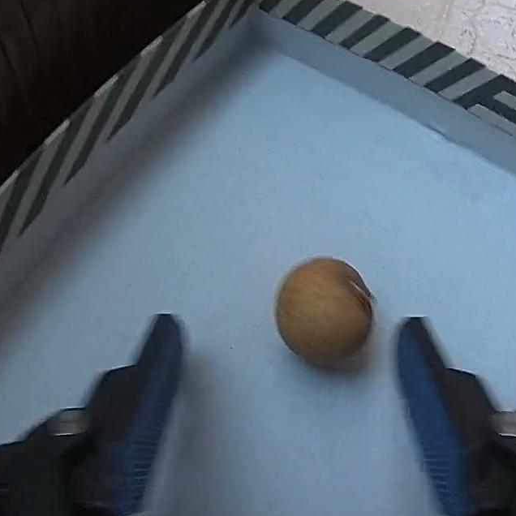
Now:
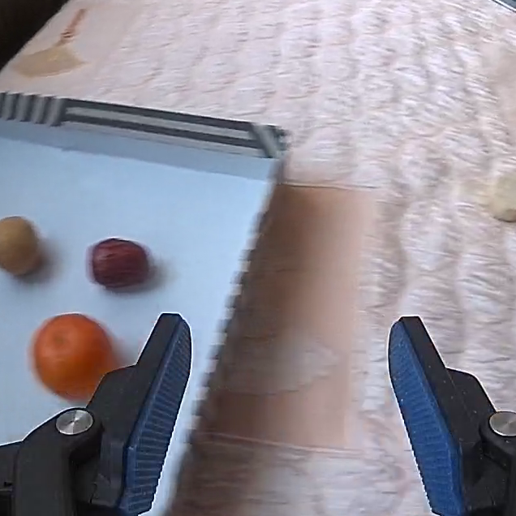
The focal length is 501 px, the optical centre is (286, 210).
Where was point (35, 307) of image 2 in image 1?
hidden
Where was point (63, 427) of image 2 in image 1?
on the gripper
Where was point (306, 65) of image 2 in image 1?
out of view
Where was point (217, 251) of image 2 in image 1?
out of view
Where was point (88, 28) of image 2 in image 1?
out of view
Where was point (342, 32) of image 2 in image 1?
out of view
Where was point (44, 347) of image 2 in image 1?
out of view
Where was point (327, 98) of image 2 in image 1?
out of view
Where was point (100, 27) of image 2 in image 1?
out of view
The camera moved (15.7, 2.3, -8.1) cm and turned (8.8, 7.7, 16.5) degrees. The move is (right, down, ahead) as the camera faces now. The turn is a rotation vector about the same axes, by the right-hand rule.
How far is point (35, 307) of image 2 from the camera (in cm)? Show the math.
In image 1: hidden, so can't triangulate
Depth by eye ≈ 20.6 cm
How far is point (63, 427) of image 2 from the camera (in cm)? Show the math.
In image 1: it moves with the camera, so can't triangulate
Depth by eye ≈ 7.4 cm
